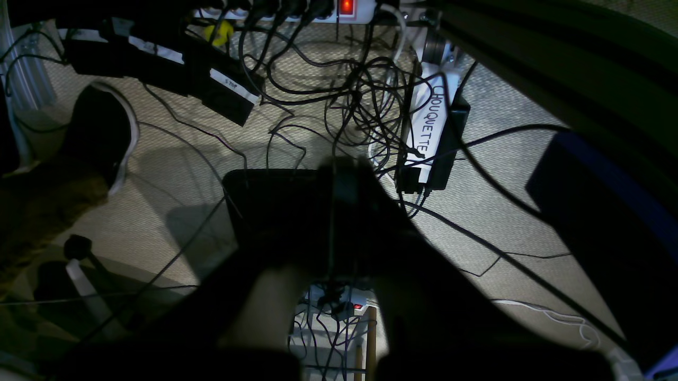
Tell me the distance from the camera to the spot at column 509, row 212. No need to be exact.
0.51 m

